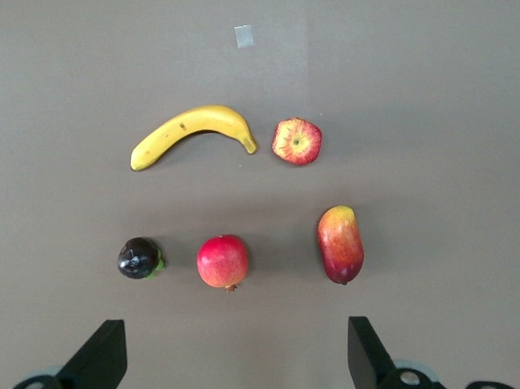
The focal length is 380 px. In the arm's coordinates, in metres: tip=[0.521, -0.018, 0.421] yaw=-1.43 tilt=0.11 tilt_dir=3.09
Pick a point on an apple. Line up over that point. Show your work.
Apple: pixel (295, 145)
Where the gripper would land: (262, 170)
Error right in the image ~ 0.049 m
Error up in the image ~ 0.044 m
Image right, in the arm's axes = (cos(yaw), sin(yaw)) = (cos(-1.43), sin(-1.43)) = (0.140, -0.990)
Image up, in the arm's axes = (-sin(yaw), cos(yaw)) = (0.990, 0.140)
Move = error right * image right + error up * image up = 0.049 * (0.140, -0.990) + 0.044 * (0.990, 0.140) = (0.050, -0.042) m
New position = tip + move = (0.521, -0.018) + (0.050, -0.042) = (0.571, -0.060) m
Distance to move = sqrt(0.050**2 + (-0.042)**2) = 0.065 m
Lined up already (within 0.02 m)? 0.065 >= 0.02, so no
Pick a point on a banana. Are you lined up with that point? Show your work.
Banana: pixel (218, 118)
Where the gripper would land: (262, 170)
Error right in the image ~ -0.060 m
Error up in the image ~ 0.081 m
Image right, in the arm's axes = (cos(yaw), sin(yaw)) = (cos(-1.43), sin(-1.43)) = (0.140, -0.990)
Image up, in the arm's axes = (-sin(yaw), cos(yaw)) = (0.990, 0.140)
Move = error right * image right + error up * image up = -0.060 * (0.140, -0.990) + 0.081 * (0.990, 0.140) = (0.072, 0.071) m
New position = tip + move = (0.521, -0.018) + (0.072, 0.071) = (0.593, 0.053) m
Distance to move = sqrt(0.072**2 + 0.071**2) = 0.101 m
Lined up (within 0.02 m)? 0.101 >= 0.02, so no
